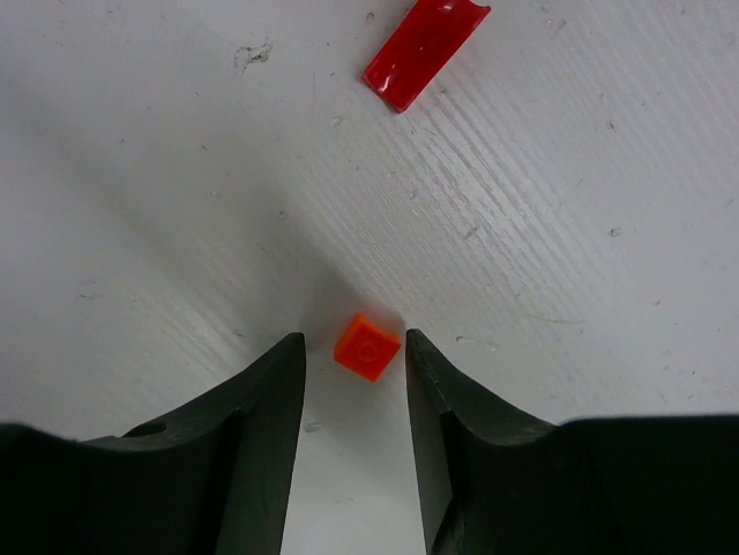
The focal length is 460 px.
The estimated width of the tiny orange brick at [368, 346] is 0.018 meters.
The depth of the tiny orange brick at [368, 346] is 0.147 meters.
